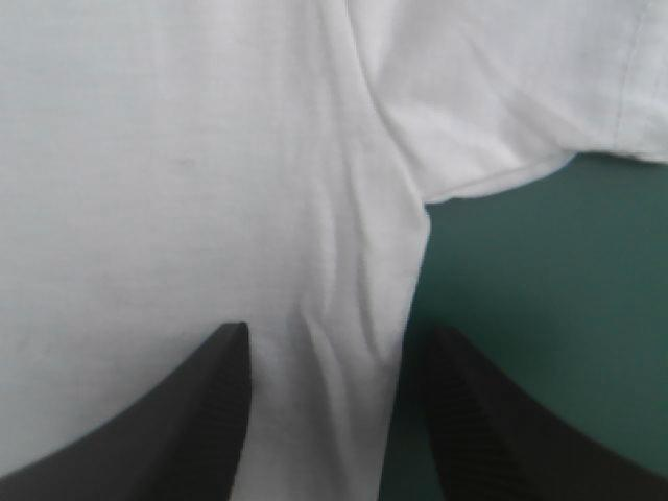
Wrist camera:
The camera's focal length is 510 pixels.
**how much sideways and how much vertical for the gripper to target the T-shirt at (x=189, y=157)**
left: 3.5 cm, then up: 4.6 cm

**How far forward is the T-shirt at (x=189, y=157), measured from the fingertips along where the gripper points?**
1.5 cm

